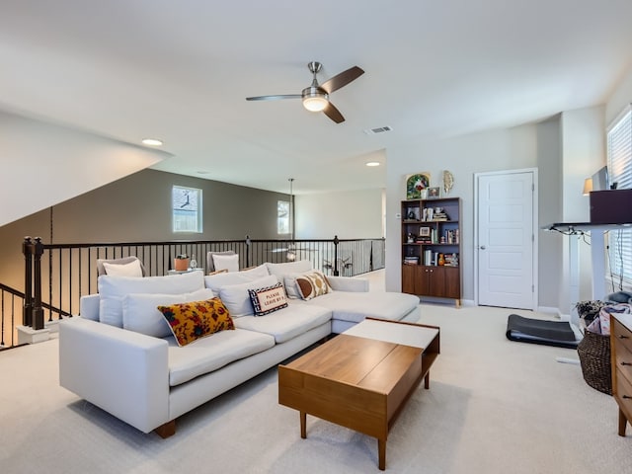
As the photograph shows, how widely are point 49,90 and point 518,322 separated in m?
5.47

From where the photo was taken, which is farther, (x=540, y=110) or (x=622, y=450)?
(x=540, y=110)

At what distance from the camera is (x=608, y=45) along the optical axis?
2627mm

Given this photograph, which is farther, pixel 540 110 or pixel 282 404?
pixel 540 110

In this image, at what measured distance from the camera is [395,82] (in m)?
3.17

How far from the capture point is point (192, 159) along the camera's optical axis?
611cm

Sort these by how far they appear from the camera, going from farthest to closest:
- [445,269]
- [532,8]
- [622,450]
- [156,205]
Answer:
[156,205], [445,269], [532,8], [622,450]

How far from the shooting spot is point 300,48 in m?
2.55

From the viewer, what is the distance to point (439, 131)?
4.77 metres

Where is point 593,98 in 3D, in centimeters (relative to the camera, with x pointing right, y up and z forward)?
(315, 157, 369)

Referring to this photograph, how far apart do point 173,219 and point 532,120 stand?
22.9 feet

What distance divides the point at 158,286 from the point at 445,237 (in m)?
4.24

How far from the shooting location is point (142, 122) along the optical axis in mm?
4102

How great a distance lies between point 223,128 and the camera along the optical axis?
14.5 feet

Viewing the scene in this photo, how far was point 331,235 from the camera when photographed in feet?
35.3

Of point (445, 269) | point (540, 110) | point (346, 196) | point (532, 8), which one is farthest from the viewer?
point (346, 196)

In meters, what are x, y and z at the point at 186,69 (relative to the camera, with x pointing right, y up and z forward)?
(-1.13, 1.45, 2.83)

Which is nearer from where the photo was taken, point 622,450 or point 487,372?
point 622,450

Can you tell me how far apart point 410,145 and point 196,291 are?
428cm

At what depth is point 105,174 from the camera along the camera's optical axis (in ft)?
15.6

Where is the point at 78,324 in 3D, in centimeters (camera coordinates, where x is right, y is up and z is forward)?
(-156, -57, 214)

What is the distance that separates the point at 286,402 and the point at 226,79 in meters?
2.75

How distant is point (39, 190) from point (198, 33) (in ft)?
10.5
